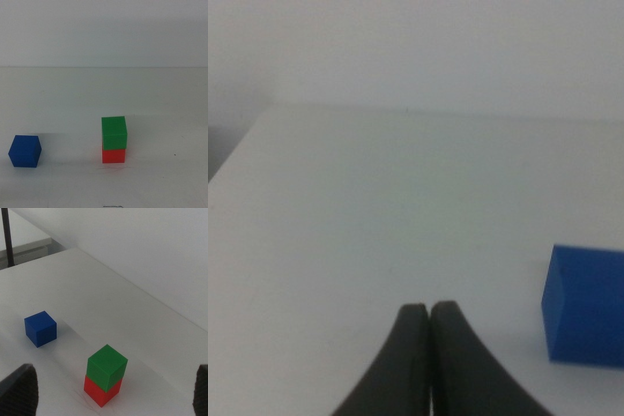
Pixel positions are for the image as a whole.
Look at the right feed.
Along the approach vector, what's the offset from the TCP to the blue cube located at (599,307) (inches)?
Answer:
Around 5.6 inches
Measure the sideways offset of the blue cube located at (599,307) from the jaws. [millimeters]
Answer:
93 millimeters right
